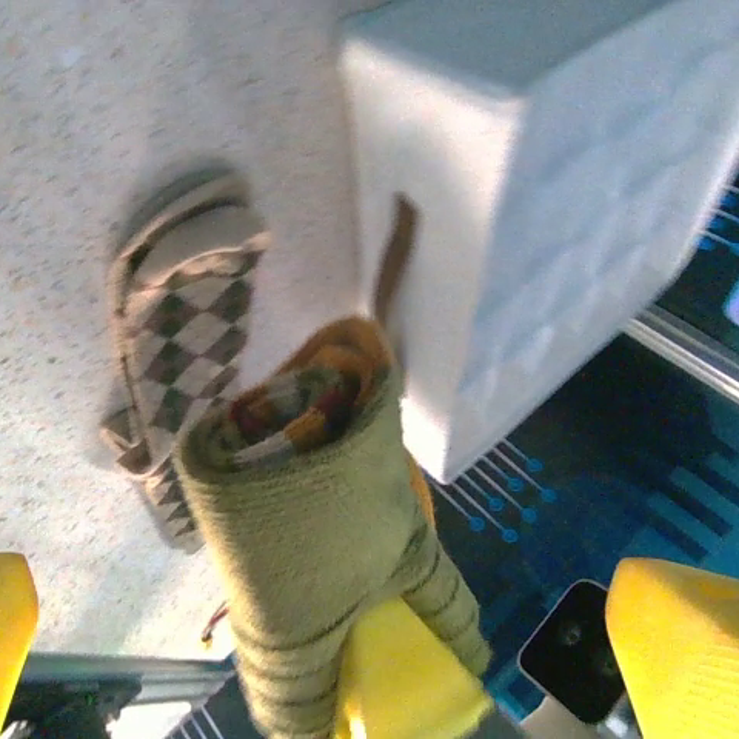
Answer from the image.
(1) What's the fingertip-to-target distance if the target is the thick-knit green sock?
Solution: The fingertips are 3.5 cm from the thick-knit green sock.
